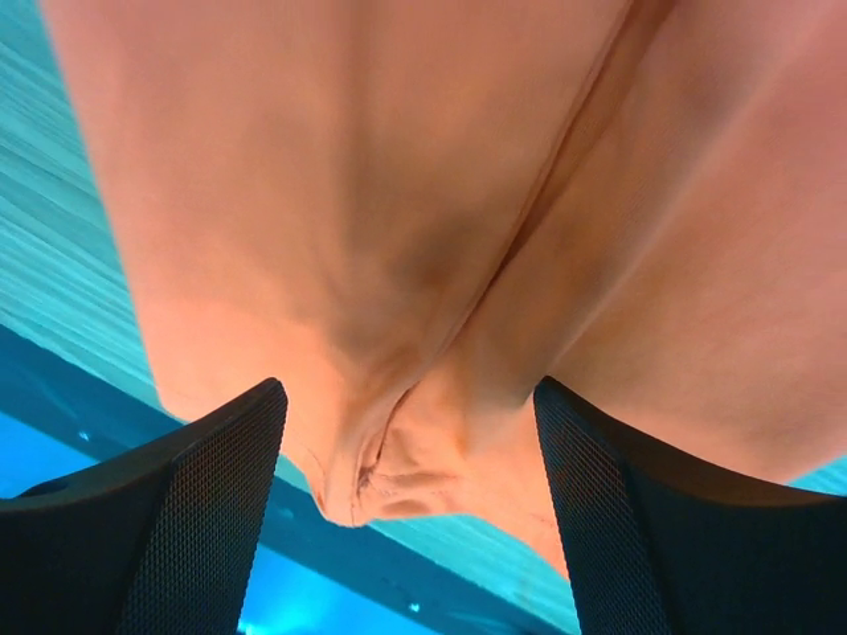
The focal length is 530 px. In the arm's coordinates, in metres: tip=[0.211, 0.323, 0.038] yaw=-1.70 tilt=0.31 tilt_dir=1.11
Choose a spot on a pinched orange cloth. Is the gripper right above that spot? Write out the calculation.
Pinched orange cloth: pixel (406, 211)
Going straight down, the gripper lands at: (419, 360)
Offset right in the picture ≈ -0.003 m
Offset up in the picture ≈ 0.050 m
Picture right, in the arm's axes = (cos(yaw), sin(yaw)) = (cos(-1.70), sin(-1.70)) = (-0.129, -0.992)
Picture up, in the arm's axes = (-sin(yaw), cos(yaw)) = (0.992, -0.129)
Move = offset right × picture right + offset up × picture up = -0.003 × (-0.129, -0.992) + 0.050 × (0.992, -0.129) = (0.050, -0.003) m
Goal = tip + move = (0.211, 0.323) + (0.050, -0.003) = (0.261, 0.320) m
Length of the move = √(0.050² + (-0.003)²) = 0.050 m
Lined up (within 0.02 m)? 0.050 ≥ 0.02, so no
